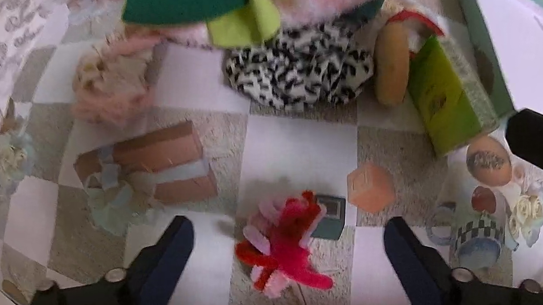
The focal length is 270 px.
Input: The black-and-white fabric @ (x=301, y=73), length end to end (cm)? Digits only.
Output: 8.7
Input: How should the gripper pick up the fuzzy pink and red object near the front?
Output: Close gently around its middle, because it looks soft and could be squashed or snagged.
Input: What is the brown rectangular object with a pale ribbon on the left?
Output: It looks like a small gift box tied with a pale bow.
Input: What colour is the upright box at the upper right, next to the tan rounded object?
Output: Yellow-green
